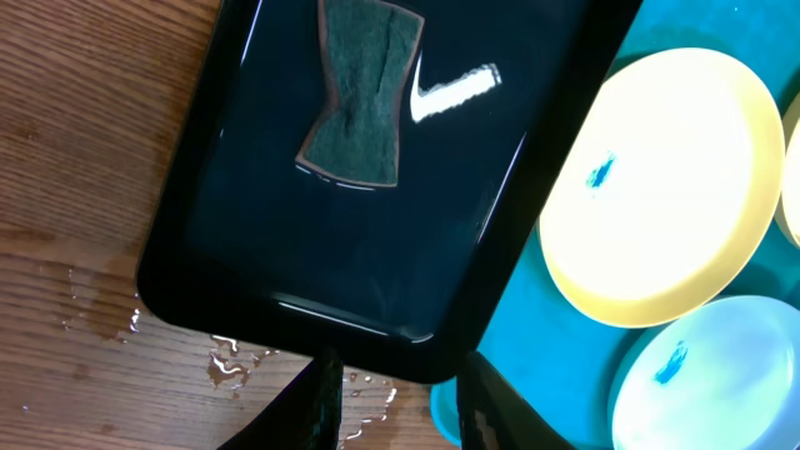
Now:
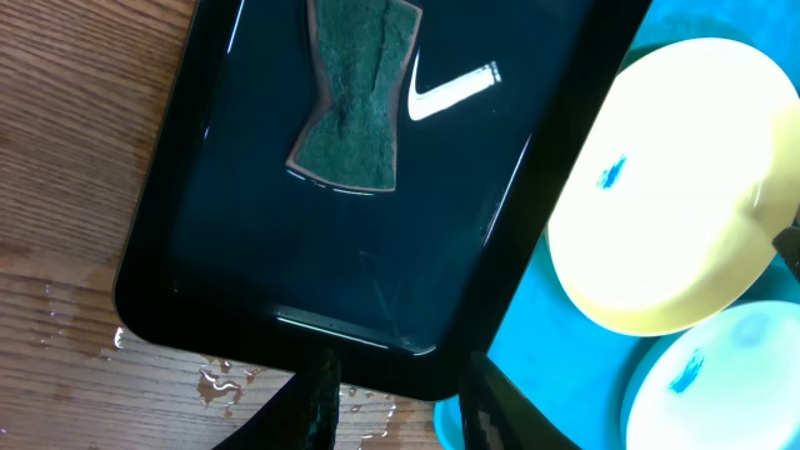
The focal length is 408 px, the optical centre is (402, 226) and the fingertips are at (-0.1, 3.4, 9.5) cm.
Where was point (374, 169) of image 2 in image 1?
[377, 165]
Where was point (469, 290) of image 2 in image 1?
[464, 283]
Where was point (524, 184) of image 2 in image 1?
[517, 182]
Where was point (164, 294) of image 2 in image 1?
[181, 279]
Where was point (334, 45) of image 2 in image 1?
[342, 51]
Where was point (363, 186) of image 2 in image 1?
[366, 182]
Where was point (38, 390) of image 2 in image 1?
[59, 369]
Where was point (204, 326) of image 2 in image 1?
[215, 311]
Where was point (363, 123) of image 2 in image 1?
[368, 123]
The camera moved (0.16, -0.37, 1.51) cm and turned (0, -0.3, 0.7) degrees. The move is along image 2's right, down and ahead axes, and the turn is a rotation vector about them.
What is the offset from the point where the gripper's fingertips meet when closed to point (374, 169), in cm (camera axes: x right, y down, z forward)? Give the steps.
Match in image 1: (377, 165)
Lens distortion: small
With the camera's turn undone = (377, 165) rotated by (0, 0.3, -0.7) degrees = (378, 165)
Parallax in x = 378 - 374 = 4 px, too small to triangulate
Depth ~ 20.1 cm
Right of the camera = (x - centre x) * depth / focal length = (374 - 402) * 20.1 / 408 = -1.4 cm
Down from the camera = (y - centre y) * depth / focal length = (169 - 226) * 20.1 / 408 = -2.8 cm
Offset = (right, down, depth) - fingertips = (-1.4, -2.8, 20.1) - (-0.1, 3.4, 9.5) = (-1.3, -6.2, 10.6) cm
Would closing now pinch that exact spot? no
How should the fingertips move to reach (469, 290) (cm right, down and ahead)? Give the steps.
Match in image 1: (464, 283)
Lens distortion: small
With the camera's turn undone = (464, 283) rotated by (0, 0.3, -0.7) degrees = (467, 282)
Parallax in y = 282 - 290 = -8 px, too small to triangulate
Depth ~ 25.5 cm
Right of the camera = (x - centre x) * depth / focal length = (469 - 402) * 25.5 / 408 = 4.2 cm
Down from the camera = (y - centre y) * depth / focal length = (290 - 226) * 25.5 / 408 = 4.0 cm
Offset = (right, down, depth) - fingertips = (4.2, 4.0, 25.5) - (-0.1, 3.4, 9.5) = (4.3, 0.6, 16.0) cm
Would closing now pinch that exact spot? no
